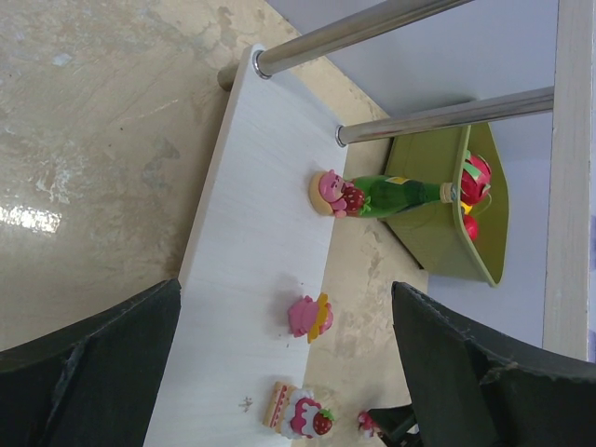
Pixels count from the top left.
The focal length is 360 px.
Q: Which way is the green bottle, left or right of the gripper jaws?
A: right
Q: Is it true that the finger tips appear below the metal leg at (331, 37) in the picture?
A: yes
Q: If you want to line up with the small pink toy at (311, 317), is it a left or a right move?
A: right
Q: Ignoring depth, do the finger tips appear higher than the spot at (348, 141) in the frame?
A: no
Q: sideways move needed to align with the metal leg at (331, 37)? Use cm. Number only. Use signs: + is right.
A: +3.6
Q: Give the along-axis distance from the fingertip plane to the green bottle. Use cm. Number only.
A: 31.7
